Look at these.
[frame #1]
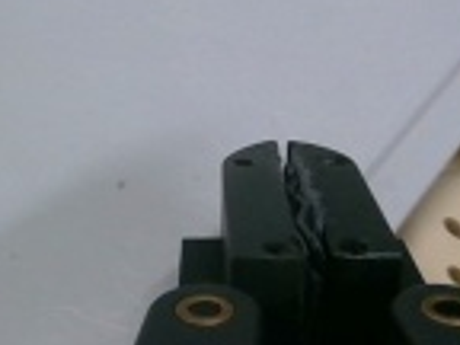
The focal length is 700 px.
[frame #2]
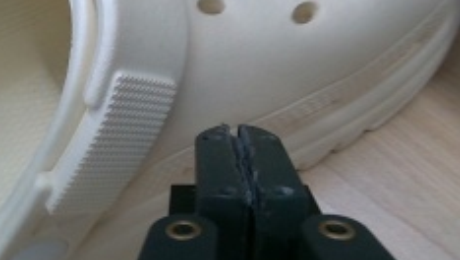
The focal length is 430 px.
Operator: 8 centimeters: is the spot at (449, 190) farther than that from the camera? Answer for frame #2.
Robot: Yes.
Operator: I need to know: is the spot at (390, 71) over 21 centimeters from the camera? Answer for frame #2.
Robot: No.
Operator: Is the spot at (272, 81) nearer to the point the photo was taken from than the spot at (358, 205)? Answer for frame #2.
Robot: Yes.
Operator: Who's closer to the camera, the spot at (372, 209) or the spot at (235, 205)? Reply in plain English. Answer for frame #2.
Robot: That would be the spot at (235, 205).
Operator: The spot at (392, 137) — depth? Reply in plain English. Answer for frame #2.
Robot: 16.5 centimeters, roughly.
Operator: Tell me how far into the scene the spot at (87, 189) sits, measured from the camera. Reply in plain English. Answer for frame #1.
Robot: It's about 11.1 centimeters away.
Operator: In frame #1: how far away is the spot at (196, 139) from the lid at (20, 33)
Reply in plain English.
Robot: Roughly 3.6 centimeters.
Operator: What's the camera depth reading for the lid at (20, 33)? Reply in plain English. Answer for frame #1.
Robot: Its depth is about 12.1 centimeters.
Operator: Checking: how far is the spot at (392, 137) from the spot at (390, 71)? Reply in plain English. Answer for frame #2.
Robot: It comes to 2.9 centimeters.
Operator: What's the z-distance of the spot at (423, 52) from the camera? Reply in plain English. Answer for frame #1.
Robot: 14.3 centimeters, roughly.
